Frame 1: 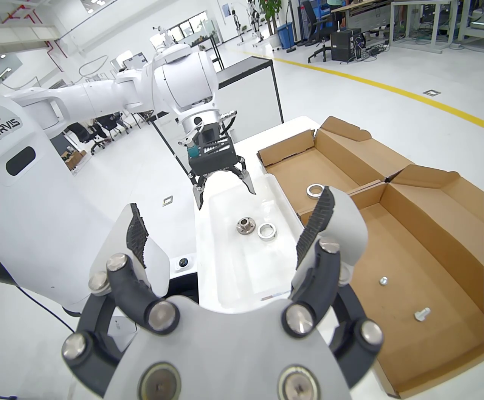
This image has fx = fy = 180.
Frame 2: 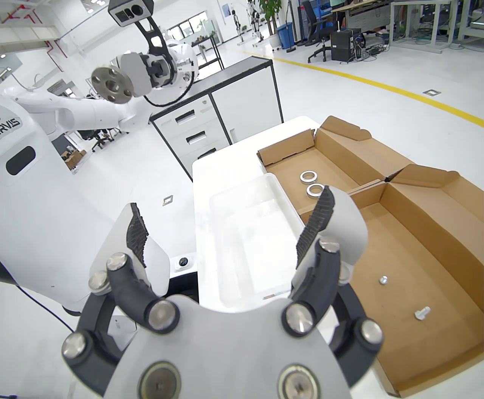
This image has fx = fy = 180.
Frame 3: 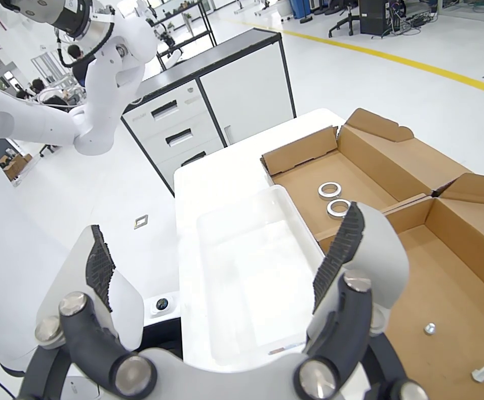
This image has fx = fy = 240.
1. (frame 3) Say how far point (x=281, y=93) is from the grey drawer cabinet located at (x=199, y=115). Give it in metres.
Around 0.38m
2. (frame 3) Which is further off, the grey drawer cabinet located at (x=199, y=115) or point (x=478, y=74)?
Point (x=478, y=74)
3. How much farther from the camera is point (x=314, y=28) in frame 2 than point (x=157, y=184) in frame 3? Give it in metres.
1.21m
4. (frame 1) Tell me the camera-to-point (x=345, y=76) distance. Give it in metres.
Around 2.54m
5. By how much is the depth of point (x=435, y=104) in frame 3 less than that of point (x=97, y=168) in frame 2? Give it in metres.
1.86m
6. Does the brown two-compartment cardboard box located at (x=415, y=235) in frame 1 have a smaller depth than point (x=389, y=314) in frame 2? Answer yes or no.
No
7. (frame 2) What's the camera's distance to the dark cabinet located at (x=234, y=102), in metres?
Around 1.04m
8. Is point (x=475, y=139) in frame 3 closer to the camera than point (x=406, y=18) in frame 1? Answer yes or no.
Yes
